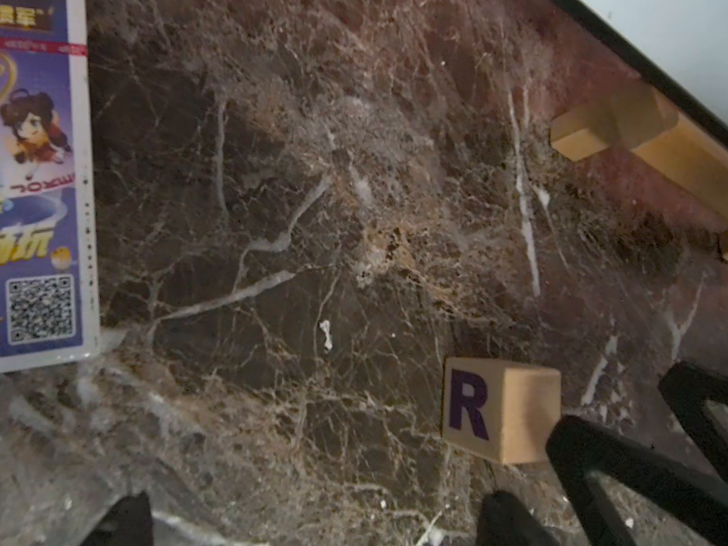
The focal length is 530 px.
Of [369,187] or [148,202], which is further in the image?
[369,187]

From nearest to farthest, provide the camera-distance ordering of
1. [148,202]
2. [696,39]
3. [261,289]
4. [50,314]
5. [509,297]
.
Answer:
[50,314]
[148,202]
[261,289]
[696,39]
[509,297]

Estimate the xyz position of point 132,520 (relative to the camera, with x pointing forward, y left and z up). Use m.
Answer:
(0.088, 0.038, -0.037)

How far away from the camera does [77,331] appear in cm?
12.1

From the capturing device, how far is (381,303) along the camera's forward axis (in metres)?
0.196

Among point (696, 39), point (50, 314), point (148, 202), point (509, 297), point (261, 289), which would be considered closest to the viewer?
point (50, 314)

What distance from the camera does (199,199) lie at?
15.6 cm

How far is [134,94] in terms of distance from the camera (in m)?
0.144

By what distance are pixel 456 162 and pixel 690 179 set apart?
0.092 meters

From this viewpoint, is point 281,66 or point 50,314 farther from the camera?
point 281,66

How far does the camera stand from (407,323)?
0.202 m

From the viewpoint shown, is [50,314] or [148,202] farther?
[148,202]

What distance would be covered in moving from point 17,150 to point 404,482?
160 millimetres

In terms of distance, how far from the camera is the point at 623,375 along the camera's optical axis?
28.0 centimetres

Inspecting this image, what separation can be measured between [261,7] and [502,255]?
13.5 centimetres

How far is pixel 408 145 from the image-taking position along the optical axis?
0.203 m

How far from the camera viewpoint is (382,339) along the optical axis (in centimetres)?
19.6

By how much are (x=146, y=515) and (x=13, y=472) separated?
0.059 m

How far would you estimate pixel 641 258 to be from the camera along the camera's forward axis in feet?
0.958

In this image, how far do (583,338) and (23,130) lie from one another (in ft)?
0.786

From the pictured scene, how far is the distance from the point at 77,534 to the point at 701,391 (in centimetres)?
22.5

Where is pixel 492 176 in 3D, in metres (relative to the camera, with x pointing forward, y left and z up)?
(0.229, -0.053, 0.039)

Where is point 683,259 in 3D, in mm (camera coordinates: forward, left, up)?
(316, -174, 9)
